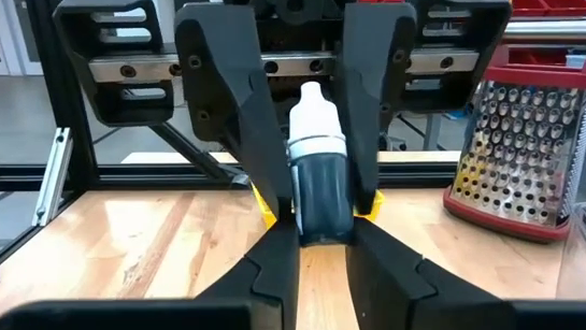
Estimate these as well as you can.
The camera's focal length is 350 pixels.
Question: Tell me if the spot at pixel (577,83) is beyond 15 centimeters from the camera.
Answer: Yes.

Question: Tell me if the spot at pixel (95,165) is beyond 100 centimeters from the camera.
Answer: No.

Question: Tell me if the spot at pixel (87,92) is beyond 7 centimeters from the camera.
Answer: Yes.

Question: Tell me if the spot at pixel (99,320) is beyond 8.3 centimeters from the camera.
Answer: No.

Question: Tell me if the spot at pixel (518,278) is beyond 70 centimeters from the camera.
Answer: No.

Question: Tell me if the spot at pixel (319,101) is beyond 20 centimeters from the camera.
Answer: No.

